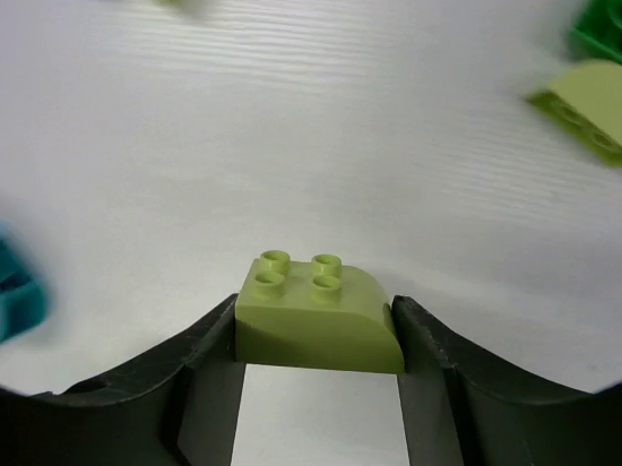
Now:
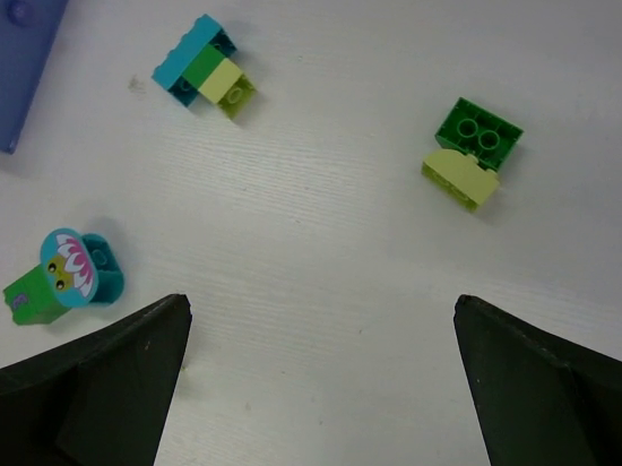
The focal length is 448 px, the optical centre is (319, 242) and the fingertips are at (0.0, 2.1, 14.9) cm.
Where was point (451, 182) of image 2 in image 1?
[593, 124]
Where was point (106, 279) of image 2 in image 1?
[18, 300]
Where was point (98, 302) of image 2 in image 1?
[17, 333]
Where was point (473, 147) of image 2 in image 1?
out of view
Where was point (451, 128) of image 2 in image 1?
[601, 13]
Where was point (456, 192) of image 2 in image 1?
[593, 137]
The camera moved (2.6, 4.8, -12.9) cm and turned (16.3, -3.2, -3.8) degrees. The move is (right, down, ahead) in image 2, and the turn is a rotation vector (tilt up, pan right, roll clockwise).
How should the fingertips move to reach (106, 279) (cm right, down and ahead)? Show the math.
Same point in image 1: (18, 300)
Lens distortion: small
Corrected for the turn = (18, 300) rotated by (-16.3, 3.2, 3.8) degrees = (25, 413)
Disparity in y = 413 - 279 = 134 px
Pixels from centre = 413 - 242 = 171 px
Depth = (focal length * move down - pixels from centre * move ahead) / disparity = (448 * 4.8 - 171 * (-12.9)) / 134 = (2150.4 - (-2205.9)) / 134 = 4356.3 / 134 = 32.5 cm
Right of the camera = (x - centre x) * depth / focal length = (106 - 319) * 32.5 / 448 = -15.5 cm
Down from the camera = (y - centre y) * depth / focal length = (279 - 242) * 32.5 / 448 = 2.7 cm
From the fingertips = (right, down, depth) - fingertips = (-15.5, 2.7, 32.5) - (0.0, 2.1, 14.9) = (-15.5, 0.6, 17.6) cm
Would closing now pinch that exact spot? no
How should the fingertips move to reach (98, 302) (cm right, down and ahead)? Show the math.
Same point in image 1: (17, 333)
Lens distortion: small
Corrected for the turn = (17, 333) rotated by (-16.3, 3.2, 3.8) degrees = (15, 450)
Disparity in y = 450 - 302 = 148 px
Pixels from centre = 450 - 242 = 208 px
Depth = (focal length * move down - pixels from centre * move ahead) / disparity = (448 * 4.8 - 208 * (-12.9)) / 148 = (2150.4 - (-2683.2)) / 148 = 4833.6 / 148 = 32.7 cm
Right of the camera = (x - centre x) * depth / focal length = (98 - 319) * 32.7 / 448 = -16.1 cm
Down from the camera = (y - centre y) * depth / focal length = (302 - 242) * 32.7 / 448 = 4.4 cm
From the fingertips = (right, down, depth) - fingertips = (-16.1, 4.4, 32.7) - (0.0, 2.1, 14.9) = (-16.1, 2.3, 17.8) cm
Would closing now pinch that exact spot? no
